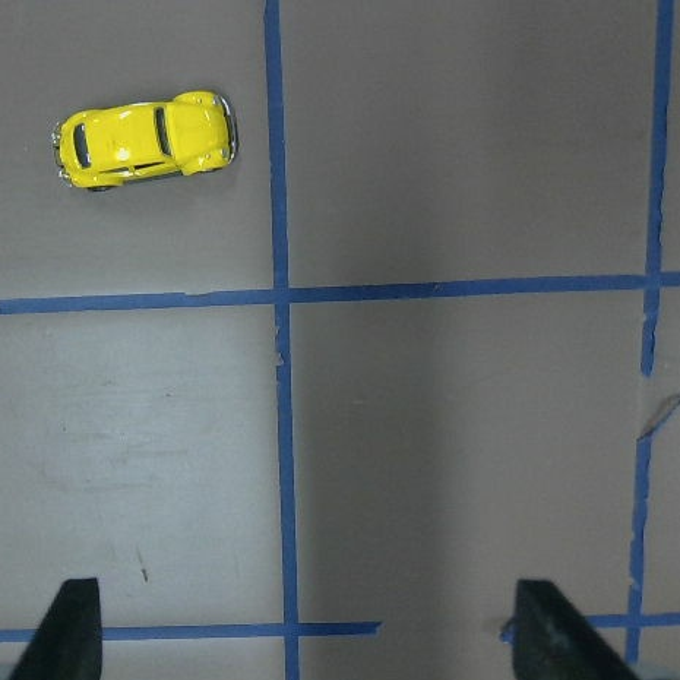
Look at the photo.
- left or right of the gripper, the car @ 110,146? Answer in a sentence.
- The side of the gripper that the car @ 110,146 is on is the left.
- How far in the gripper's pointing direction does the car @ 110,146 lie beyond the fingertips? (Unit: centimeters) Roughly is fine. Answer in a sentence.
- Ignoring sideways offset, the car @ 110,146 is ahead of the fingertips along the gripper's pointing direction by 26 cm.
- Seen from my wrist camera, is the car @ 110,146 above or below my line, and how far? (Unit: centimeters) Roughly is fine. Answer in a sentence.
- Relative to where the jaws point in the wrist view, the car @ 110,146 is 15 cm up.
